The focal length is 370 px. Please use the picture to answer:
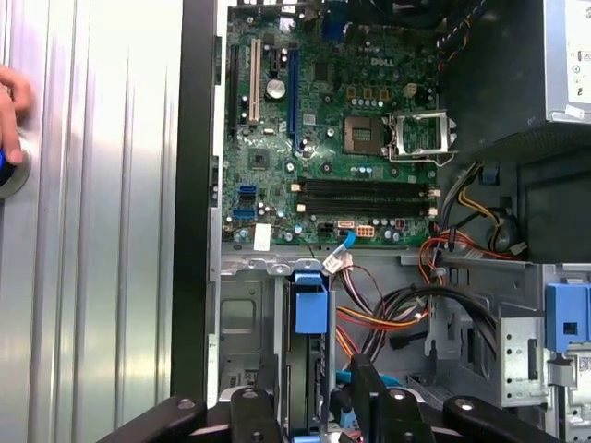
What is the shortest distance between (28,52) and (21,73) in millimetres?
23

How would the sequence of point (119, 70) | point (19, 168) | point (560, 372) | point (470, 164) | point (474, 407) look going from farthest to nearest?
point (470, 164), point (119, 70), point (19, 168), point (560, 372), point (474, 407)

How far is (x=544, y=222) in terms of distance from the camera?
0.385 m

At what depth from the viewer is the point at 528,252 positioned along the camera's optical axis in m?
0.406

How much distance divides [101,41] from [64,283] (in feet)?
0.832

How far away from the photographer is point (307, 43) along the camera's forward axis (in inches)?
15.34

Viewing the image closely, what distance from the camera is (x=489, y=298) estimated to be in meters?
0.312

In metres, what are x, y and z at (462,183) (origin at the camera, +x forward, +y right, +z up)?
(0.390, 0.179, 0.046)

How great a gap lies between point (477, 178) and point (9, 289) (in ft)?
1.675

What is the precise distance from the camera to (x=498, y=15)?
0.318m

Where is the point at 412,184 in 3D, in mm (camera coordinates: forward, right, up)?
(391, 125, 45)

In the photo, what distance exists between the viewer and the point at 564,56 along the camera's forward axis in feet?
0.885

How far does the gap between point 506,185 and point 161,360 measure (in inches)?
16.94

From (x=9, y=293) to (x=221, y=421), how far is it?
0.366 metres

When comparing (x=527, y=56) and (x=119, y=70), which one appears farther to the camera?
(x=119, y=70)

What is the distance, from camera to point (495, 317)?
0.960 feet

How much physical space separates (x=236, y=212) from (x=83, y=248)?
0.160 meters

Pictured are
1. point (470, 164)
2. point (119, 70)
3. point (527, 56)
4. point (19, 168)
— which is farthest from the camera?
point (470, 164)

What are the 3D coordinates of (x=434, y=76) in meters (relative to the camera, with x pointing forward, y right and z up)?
(0.407, 0.156, 0.169)

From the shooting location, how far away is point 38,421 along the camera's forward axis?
1.165ft

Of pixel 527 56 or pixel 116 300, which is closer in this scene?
pixel 527 56

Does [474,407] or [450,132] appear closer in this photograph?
[474,407]

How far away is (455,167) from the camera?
0.415 m
